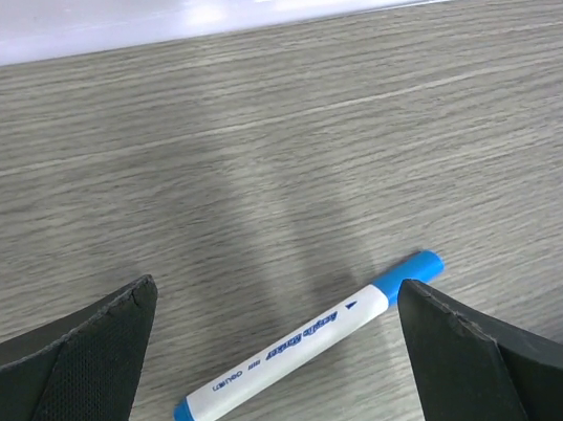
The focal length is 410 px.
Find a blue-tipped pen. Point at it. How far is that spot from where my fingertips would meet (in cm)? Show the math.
Where the fingertips would meet: pixel (280, 287), depth ≈ 14.9 cm
Blue-tipped pen: pixel (306, 342), depth ≈ 15.9 cm
Ahead = object depth - fingertip depth = 15.9 - 14.9 = 1.0 cm
Right of the fingertips ≈ 1.0 cm
Down from the fingertips ≈ 2.3 cm
Straight-line distance = √(ahead² + right² + down²) = √(1.0² + 1.0² + 2.3²) = 2.7 cm
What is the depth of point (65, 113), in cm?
16.1
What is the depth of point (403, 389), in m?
0.17
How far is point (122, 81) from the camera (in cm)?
16.6
